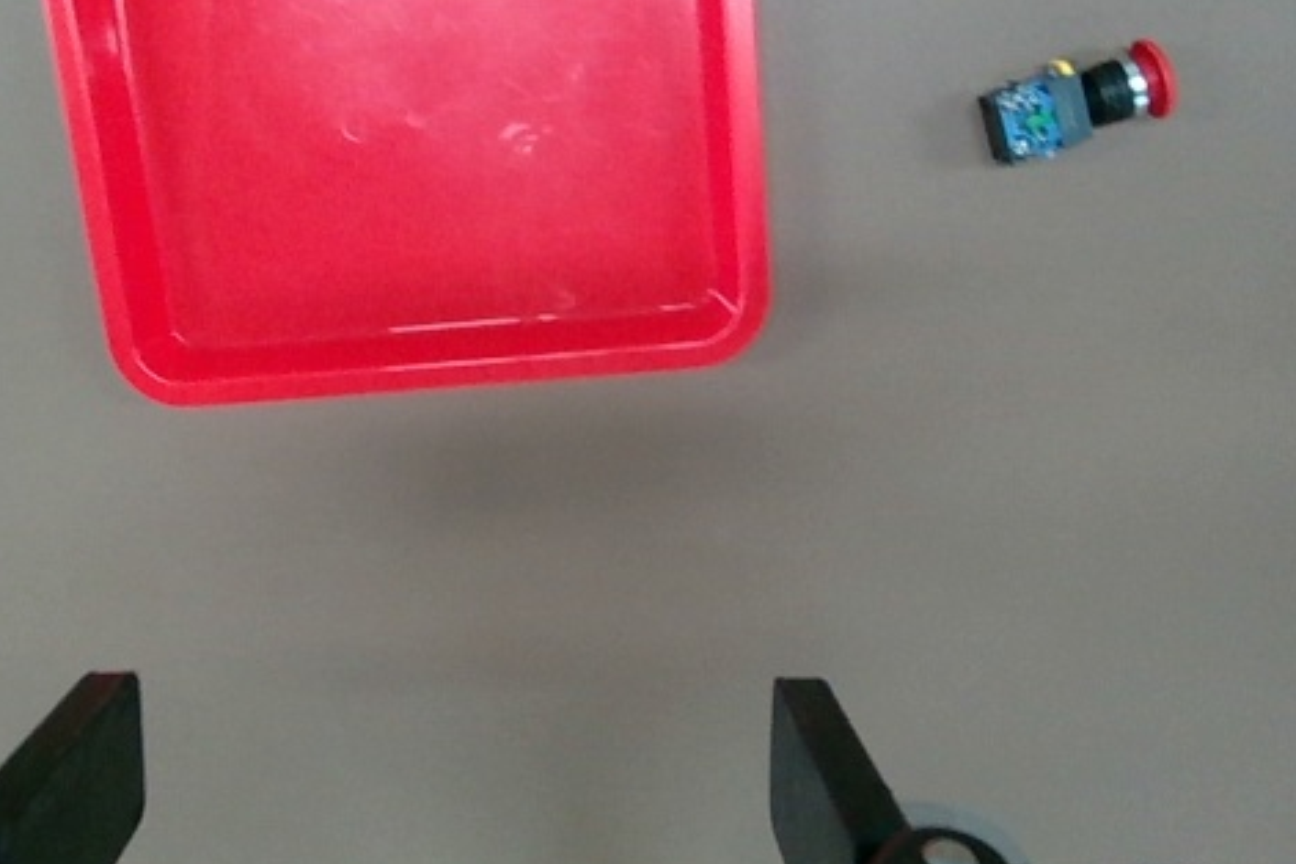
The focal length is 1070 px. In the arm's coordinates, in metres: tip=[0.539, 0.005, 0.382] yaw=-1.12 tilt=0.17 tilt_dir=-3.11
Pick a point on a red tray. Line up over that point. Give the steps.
Red tray: at (414, 89)
Going straight down, the gripper lands at: (561, 230)
Offset right in the image ≈ -0.072 m
Offset up in the image ≈ 0.072 m
Image right, in the arm's axes = (cos(yaw), sin(yaw)) = (cos(-1.12), sin(-1.12)) = (0.436, -0.900)
Image up, in the arm's axes = (-sin(yaw), cos(yaw)) = (0.900, 0.436)
Move = offset right · image right + offset up · image up = -0.072 · (0.436, -0.900) + 0.072 · (0.900, 0.436) = (0.033, 0.096) m
Goal = tip + move = (0.539, 0.005) + (0.033, 0.096) = (0.572, 0.101) m
Distance to move = √(0.033² + 0.096²) = 0.102 m
Lined up to begin with (within 0.02 m)? 0.102 ≥ 0.02, so no
